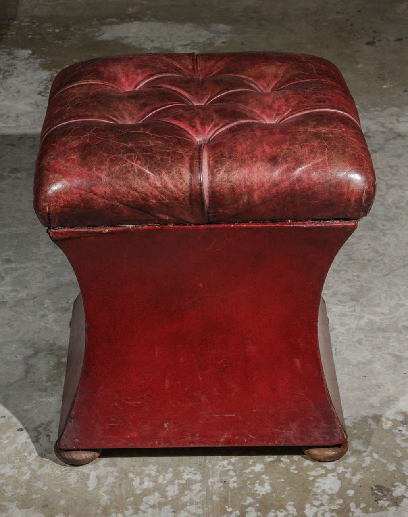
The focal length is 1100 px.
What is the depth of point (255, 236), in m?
1.342
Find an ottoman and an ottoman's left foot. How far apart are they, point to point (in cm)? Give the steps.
Ottoman: pixel (201, 247), depth ≈ 135.0 cm
Ottoman's left foot: pixel (326, 452), depth ≈ 147.7 cm
Gap across the image ≈ 32.0 cm
Depth gap = 147.7 - 135.0 = 12.7 cm
Distance = √(gap across the image² + depth gap²) = √(32.0² + 12.7²) = 34.4 cm
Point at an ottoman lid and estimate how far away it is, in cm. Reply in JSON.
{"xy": [202, 142], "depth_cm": 137.9}
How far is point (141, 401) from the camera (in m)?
1.461
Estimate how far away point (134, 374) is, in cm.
144.9
